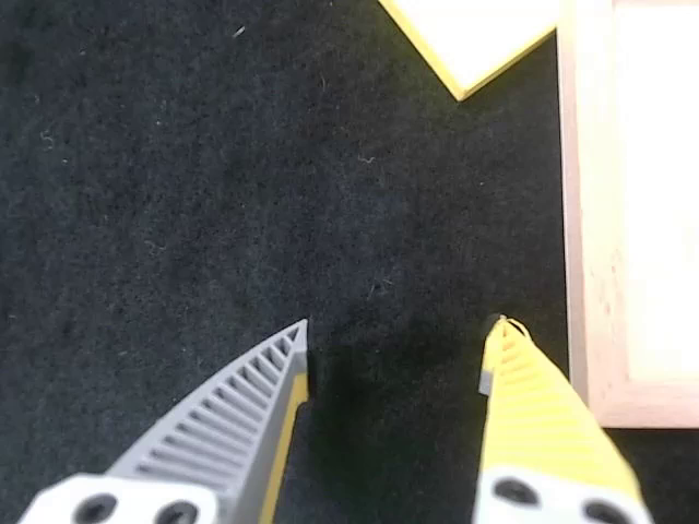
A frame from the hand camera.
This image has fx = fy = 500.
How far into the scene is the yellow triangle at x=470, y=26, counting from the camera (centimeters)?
13.0 centimetres
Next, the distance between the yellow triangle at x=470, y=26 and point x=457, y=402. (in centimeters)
9.8 centimetres
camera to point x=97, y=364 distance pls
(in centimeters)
13.9 centimetres
